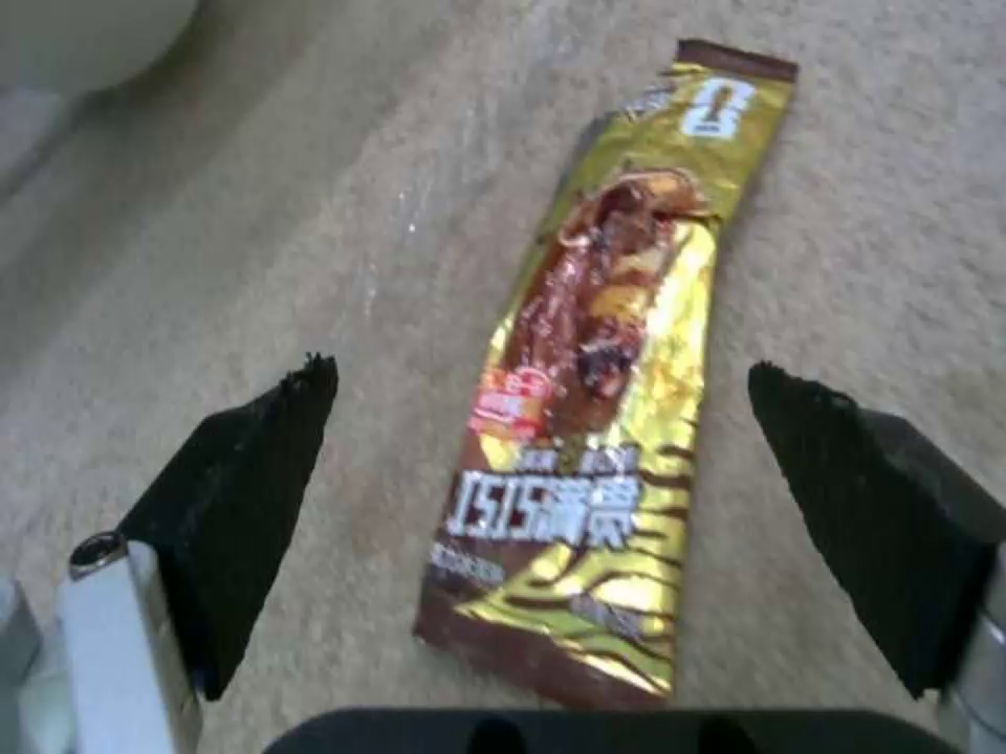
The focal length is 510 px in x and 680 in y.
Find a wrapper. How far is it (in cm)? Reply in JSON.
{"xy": [598, 399], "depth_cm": 15.9}
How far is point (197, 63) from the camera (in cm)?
35.8
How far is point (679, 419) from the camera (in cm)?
15.0
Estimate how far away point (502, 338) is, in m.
0.180
